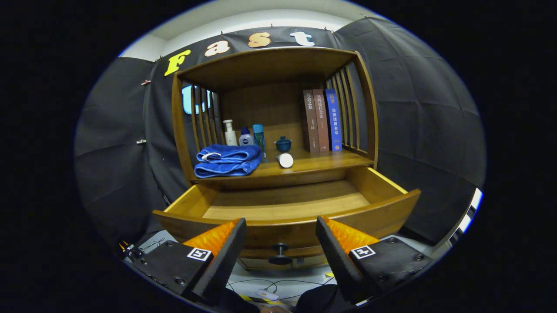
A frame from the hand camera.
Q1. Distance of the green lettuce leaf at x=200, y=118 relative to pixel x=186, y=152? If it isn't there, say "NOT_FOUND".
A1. NOT_FOUND

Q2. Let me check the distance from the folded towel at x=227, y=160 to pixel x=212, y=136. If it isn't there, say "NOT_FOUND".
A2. It's about 0.251 m.

